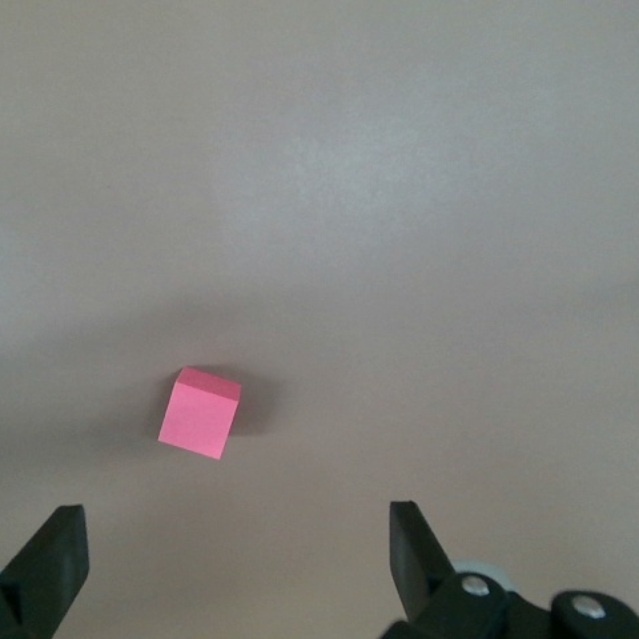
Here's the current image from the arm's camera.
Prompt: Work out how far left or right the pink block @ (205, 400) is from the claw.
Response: Looks like 4.8 cm to the left.

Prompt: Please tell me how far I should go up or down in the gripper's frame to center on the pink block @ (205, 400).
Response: Move 4.4 cm down.

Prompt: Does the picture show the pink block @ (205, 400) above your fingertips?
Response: Yes.

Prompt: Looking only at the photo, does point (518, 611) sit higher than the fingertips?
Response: No.

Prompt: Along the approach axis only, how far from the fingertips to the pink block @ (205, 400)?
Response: 29.3 cm forward.

